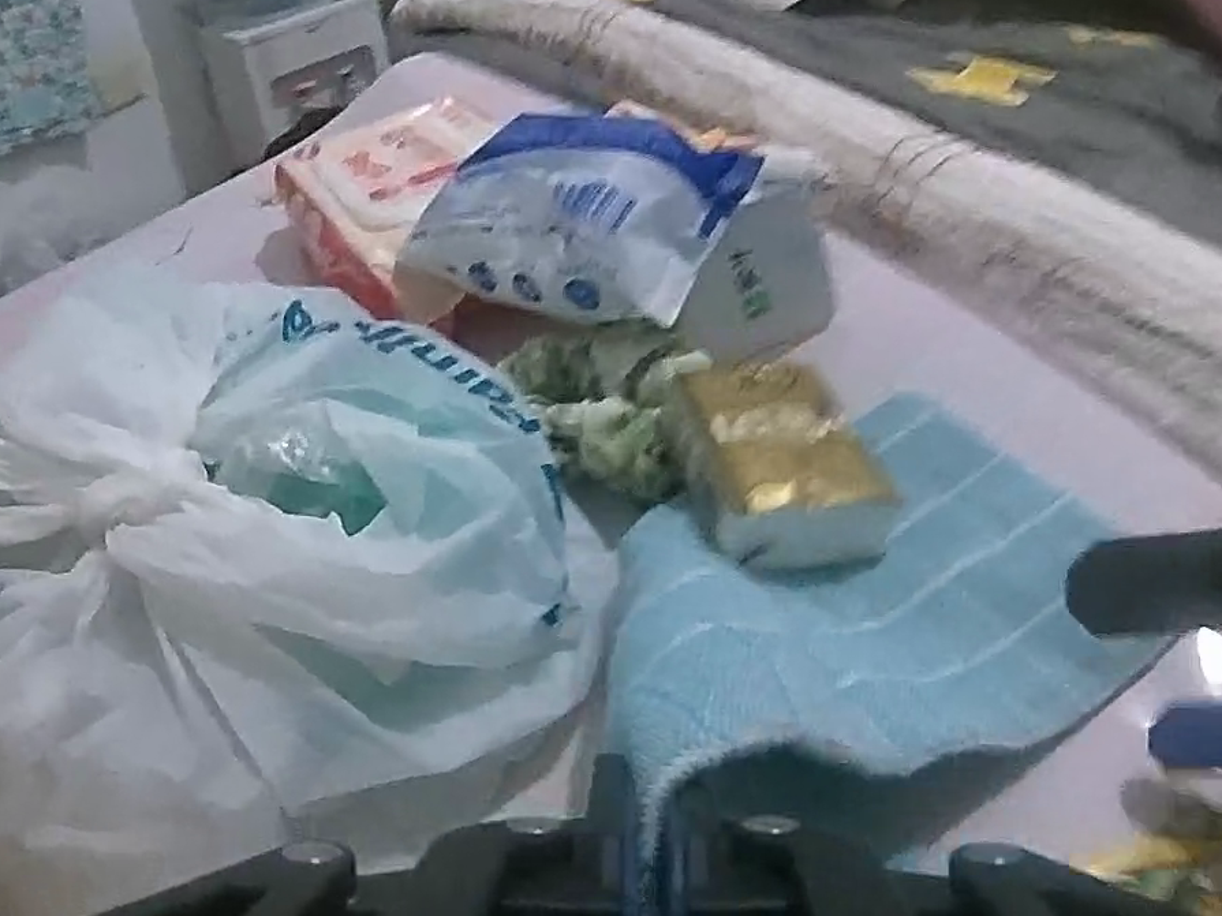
Question: Does the left side of the frame lie nearer to the light blue towel seen at 852,620 than the right side does?
a: no
b: yes
Answer: a

Question: Would the wipes pack seen at 374,183 survive a crop that discards the left half of the image?
a: yes
b: no
Answer: b

Question: Which side of the gold pack seen at 784,483 is the inner side, facing the blue-white pouch, in the image, right or left?
a: left
b: right
Answer: a

Question: If you flipped this picture across its horizontal axis, on which side of the wipes pack seen at 374,183 would the blue-white pouch be: left or right?
a: right
b: left
Answer: a

Question: Which has less clearance from the photo's bottom edge, the gold pack seen at 784,483 or the blue-white pouch?
a: the gold pack
b: the blue-white pouch
Answer: a

Question: In a y-up frame laid over the photo, is the y component of the offset vector from the gold pack seen at 784,483 toward the blue-white pouch negative or positive?
a: positive
b: negative
Answer: a

